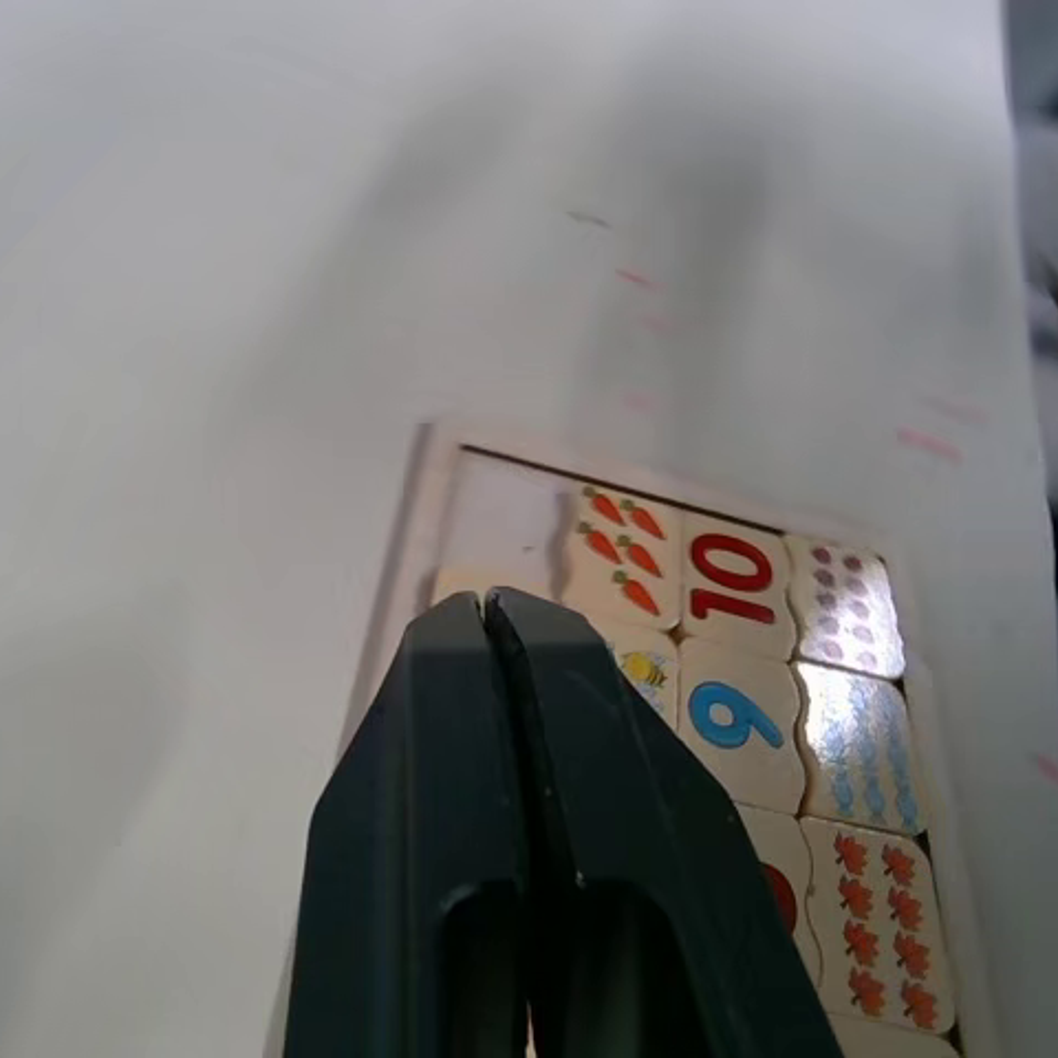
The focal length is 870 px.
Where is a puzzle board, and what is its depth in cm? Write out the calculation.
Position in the image: (759, 622)
Endpoints: (410, 488), (961, 862)
Apparent size = √((961 - 410)² + (862 - 488)²) = 666 px
Real size ≈ 14.2 cm
Depth = focal length · real size / apparent size = 870 · 14.2 / 666 = 18.5 cm
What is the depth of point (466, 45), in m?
0.330
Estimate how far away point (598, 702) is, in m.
0.072
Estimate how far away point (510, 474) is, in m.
0.216
